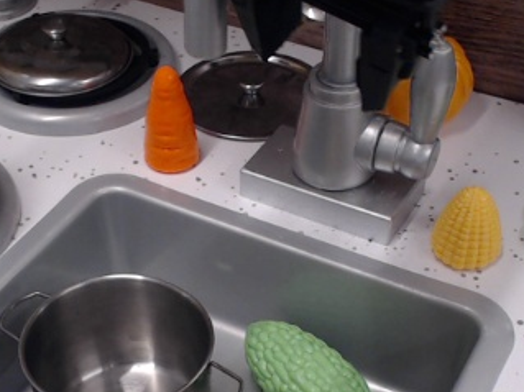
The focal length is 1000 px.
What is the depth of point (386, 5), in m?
0.360
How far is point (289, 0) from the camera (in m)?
0.422
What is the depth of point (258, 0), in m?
0.402
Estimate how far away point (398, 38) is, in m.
0.362
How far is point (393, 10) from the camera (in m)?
0.359
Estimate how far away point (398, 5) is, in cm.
36.0
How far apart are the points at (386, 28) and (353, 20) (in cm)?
2.3
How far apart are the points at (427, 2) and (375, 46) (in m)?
0.029
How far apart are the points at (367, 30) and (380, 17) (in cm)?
0.7
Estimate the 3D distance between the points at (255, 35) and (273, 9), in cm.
1.3
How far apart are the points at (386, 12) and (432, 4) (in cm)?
2.1
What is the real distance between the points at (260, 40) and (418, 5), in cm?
9.1
